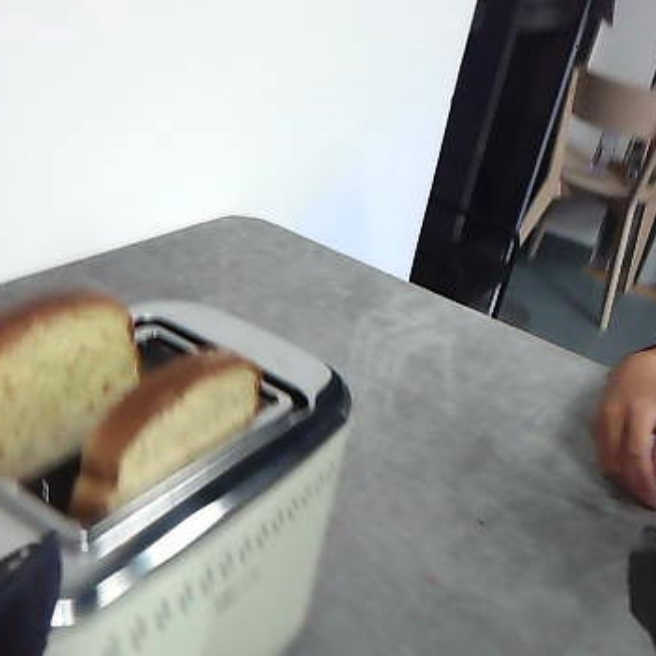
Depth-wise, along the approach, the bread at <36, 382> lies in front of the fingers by 10.0 in.
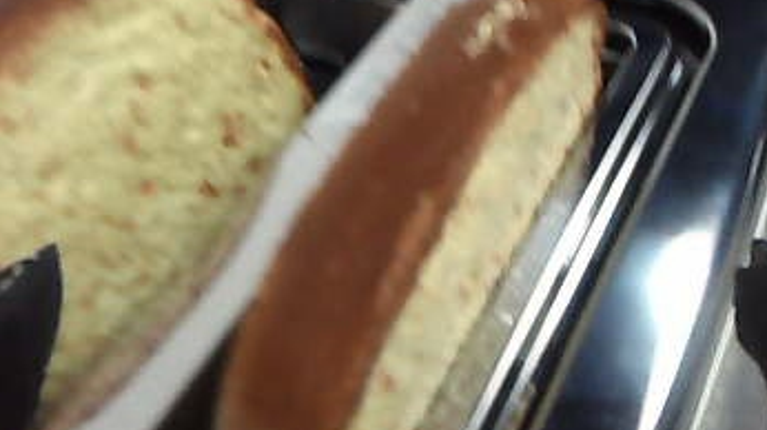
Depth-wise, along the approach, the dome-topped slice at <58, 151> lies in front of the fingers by 2.0 in.
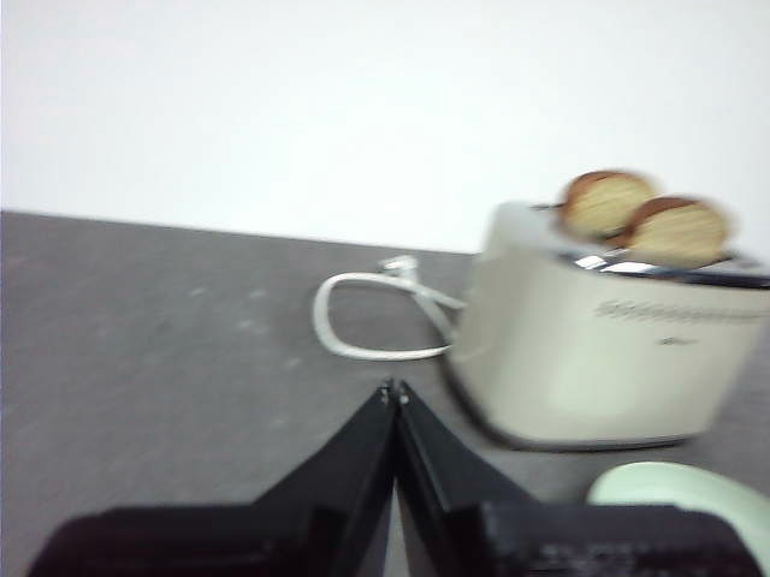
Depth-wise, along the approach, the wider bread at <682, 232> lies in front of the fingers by 11.9 in.
